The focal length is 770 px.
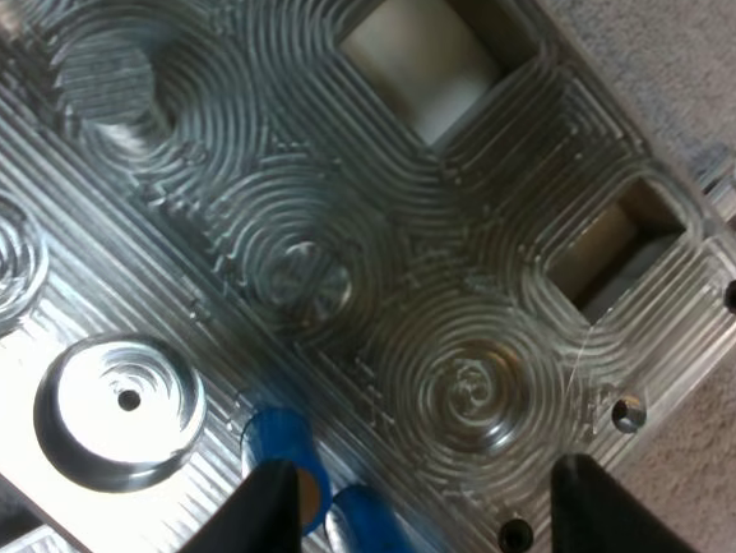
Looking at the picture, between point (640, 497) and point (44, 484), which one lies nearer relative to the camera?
point (44, 484)

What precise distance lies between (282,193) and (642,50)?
0.152 m

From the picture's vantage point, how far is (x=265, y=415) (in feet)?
0.653

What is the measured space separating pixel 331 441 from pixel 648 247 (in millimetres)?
106

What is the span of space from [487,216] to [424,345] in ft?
0.127

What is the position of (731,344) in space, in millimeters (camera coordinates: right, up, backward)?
(106, -20, -225)

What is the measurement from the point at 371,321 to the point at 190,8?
0.089 m

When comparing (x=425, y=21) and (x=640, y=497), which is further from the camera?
(x=640, y=497)

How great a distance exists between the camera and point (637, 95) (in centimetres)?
27.5

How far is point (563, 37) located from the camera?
0.209m

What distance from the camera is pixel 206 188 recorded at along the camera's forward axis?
0.194m

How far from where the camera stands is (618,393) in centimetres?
22.0

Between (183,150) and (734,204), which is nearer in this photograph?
(183,150)

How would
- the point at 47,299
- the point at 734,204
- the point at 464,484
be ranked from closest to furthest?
the point at 47,299 → the point at 464,484 → the point at 734,204

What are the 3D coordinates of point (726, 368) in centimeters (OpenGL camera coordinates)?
(13.4, -3.4, -28.9)

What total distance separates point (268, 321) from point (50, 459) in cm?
6.2

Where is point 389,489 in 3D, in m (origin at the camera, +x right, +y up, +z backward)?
(0.006, -0.057, -0.208)

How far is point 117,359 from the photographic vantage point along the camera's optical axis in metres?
0.195

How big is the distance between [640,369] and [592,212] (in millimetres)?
47

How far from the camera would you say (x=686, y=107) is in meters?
0.279

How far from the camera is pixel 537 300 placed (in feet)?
0.699

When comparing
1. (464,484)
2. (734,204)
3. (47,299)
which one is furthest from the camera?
(734,204)

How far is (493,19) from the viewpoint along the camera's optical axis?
8.41 inches
